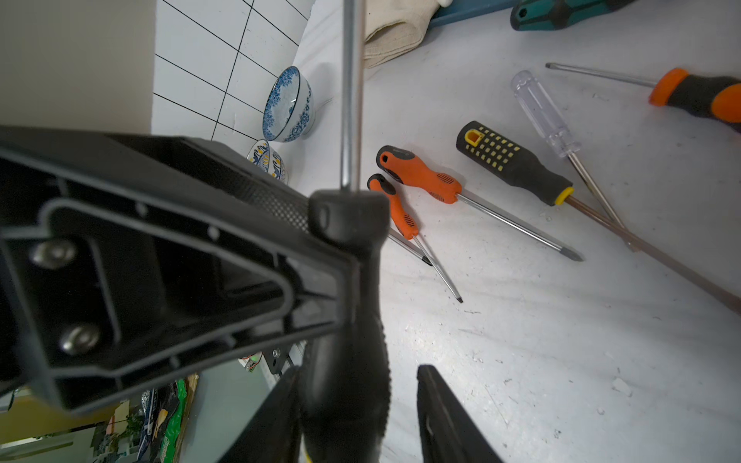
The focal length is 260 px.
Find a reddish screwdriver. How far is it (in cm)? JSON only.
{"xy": [410, 224], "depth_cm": 26.5}
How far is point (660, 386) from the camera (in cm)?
14.2
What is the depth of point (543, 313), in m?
0.18
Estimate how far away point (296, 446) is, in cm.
8.3
